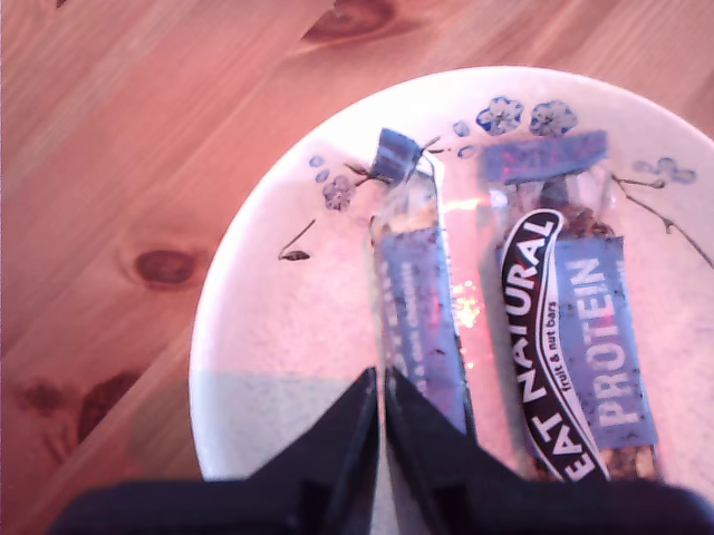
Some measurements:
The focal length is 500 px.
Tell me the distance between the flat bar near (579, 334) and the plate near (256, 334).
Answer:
Just about 0.11 metres.
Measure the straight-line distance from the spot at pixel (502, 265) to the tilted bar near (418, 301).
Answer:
Roughly 0.04 metres in a straight line.
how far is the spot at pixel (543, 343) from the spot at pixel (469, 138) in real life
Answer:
That's roughly 0.08 metres.
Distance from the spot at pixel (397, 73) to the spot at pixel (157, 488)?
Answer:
Somewhere around 0.19 metres.
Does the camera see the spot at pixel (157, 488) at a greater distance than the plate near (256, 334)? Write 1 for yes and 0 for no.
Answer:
0
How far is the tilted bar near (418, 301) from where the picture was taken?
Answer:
The tilted bar near (418, 301) sits about 0.14 metres away.
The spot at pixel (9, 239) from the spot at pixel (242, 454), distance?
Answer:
Straight line: 0.14 metres.
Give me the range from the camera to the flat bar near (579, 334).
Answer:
I'd estimate 0.16 metres.
